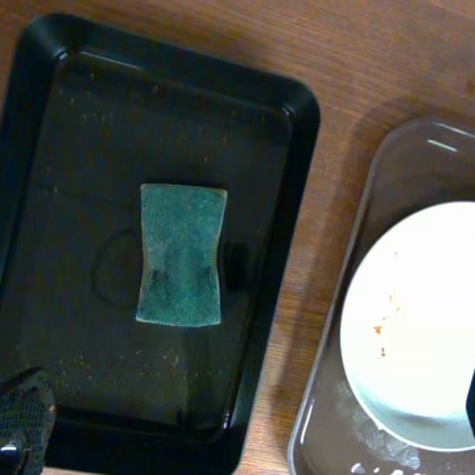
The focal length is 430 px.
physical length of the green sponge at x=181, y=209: 90 mm
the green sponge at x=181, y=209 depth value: 277 mm
